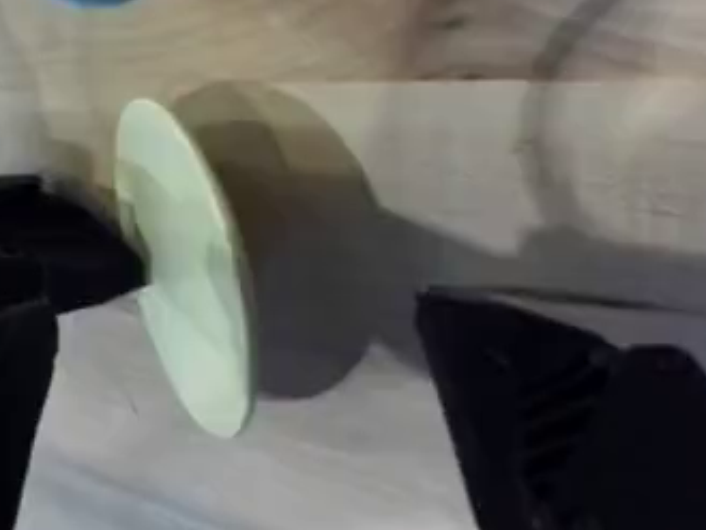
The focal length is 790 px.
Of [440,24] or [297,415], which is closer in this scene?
[440,24]

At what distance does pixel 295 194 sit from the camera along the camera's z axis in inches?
10.21

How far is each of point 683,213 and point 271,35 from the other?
0.130 m

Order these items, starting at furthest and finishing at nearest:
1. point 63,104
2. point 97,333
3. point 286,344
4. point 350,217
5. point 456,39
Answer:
point 97,333 → point 63,104 → point 286,344 → point 350,217 → point 456,39

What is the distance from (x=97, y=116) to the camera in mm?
298

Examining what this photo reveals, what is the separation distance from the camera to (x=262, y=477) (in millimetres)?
297

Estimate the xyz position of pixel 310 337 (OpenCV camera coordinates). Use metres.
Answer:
(-0.015, 0.025, 0.270)

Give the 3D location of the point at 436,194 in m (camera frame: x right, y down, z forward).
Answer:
(0.023, -0.021, 0.234)

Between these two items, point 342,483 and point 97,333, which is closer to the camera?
point 342,483

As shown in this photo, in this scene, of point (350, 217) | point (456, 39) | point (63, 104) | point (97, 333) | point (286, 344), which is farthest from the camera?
point (97, 333)

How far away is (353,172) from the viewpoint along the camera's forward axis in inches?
9.69

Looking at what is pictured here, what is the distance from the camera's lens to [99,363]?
0.333 meters

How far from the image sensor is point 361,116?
0.789ft

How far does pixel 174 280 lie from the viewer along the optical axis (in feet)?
0.894

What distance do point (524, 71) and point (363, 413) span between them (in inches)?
4.71

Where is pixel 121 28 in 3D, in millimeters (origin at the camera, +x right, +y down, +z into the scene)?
(-86, -88, 281)

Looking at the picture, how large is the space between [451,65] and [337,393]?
114 mm

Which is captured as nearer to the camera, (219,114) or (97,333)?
(219,114)

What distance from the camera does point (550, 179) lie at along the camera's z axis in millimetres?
217

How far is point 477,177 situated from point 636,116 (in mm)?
43

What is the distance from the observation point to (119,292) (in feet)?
0.936

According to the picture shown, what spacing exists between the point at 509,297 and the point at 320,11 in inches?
3.99

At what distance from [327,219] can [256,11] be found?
7.1 cm
